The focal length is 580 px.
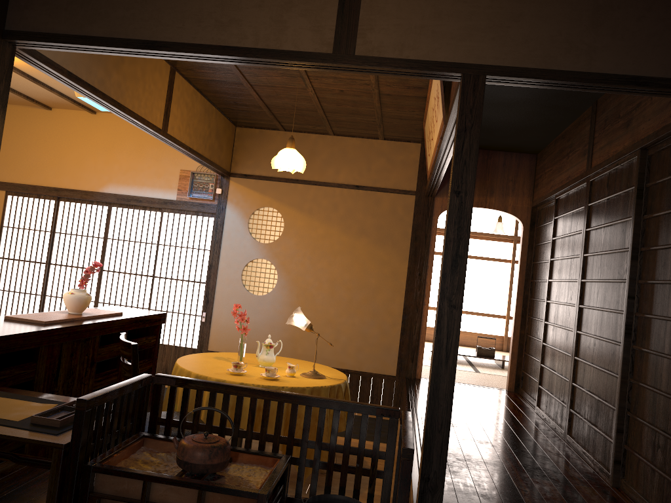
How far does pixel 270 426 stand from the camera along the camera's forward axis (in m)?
3.84

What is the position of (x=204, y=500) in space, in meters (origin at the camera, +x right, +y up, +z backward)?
(-0.44, -0.89, -1.95)

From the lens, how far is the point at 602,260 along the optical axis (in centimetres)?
400

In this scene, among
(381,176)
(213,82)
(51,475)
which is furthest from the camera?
(381,176)

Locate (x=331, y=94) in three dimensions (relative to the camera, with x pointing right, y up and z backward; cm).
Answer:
(-4, 124, -515)

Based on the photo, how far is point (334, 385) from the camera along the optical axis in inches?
163

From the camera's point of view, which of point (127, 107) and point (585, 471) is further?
point (127, 107)

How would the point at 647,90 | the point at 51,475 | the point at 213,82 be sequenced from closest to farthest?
the point at 51,475, the point at 647,90, the point at 213,82

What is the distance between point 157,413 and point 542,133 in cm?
438

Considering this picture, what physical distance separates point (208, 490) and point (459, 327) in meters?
1.21

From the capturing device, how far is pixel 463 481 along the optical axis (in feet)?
10.4

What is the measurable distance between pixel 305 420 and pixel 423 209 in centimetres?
421

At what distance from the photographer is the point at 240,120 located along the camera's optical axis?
6470mm

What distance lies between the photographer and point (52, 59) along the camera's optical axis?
329 cm

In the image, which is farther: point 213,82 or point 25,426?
point 213,82

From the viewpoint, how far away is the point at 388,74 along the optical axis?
2.74 meters

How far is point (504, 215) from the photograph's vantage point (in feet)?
48.6

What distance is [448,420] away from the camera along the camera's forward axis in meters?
2.50

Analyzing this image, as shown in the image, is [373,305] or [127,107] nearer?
[127,107]

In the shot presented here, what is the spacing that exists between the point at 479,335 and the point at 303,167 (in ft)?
18.1

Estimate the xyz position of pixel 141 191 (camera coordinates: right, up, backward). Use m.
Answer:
(-2.28, 0.51, -6.84)

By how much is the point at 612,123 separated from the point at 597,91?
160 centimetres

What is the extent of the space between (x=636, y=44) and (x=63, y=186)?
6.35m
